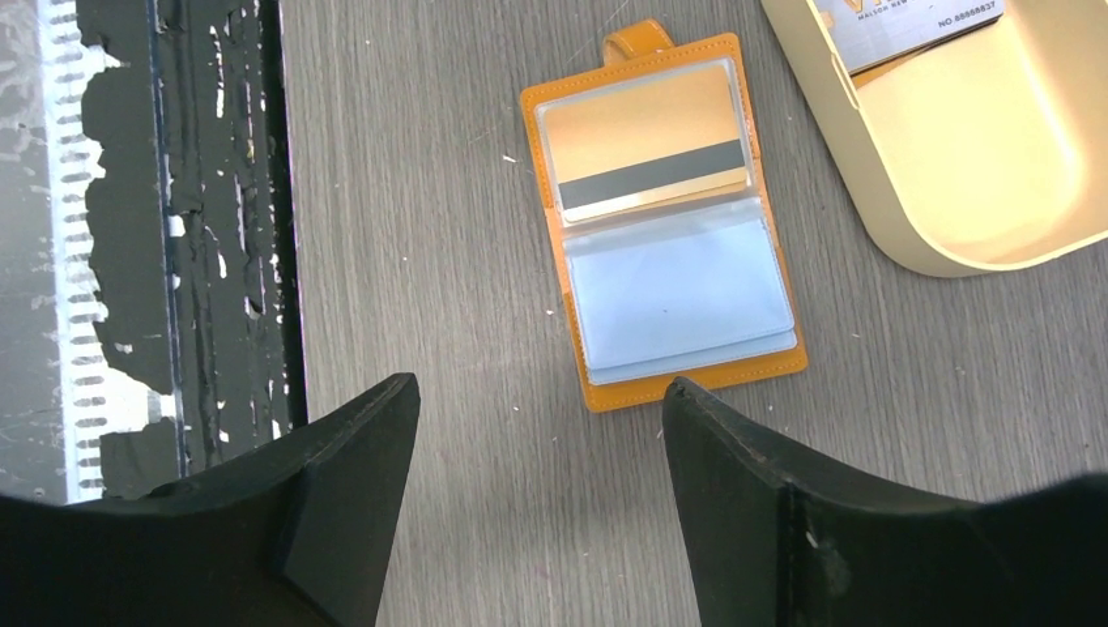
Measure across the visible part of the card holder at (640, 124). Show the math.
True size ≈ 10.0 cm
Opposite edges: (550, 233), (763, 187)
Size in the image = √((763 − 550)² + (233 − 187)²) = 218 px
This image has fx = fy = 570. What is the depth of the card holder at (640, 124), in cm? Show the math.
Depth = focal length × true size / size in the image = 570 × 10.0 / 218 = 26.1 cm
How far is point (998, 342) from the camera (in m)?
0.252
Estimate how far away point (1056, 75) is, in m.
0.252
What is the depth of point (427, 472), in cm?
27.7
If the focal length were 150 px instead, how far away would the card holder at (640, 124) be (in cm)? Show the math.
Depth = focal length × true size / size in the image = 150 × 10.0 / 218 = 6.9 cm
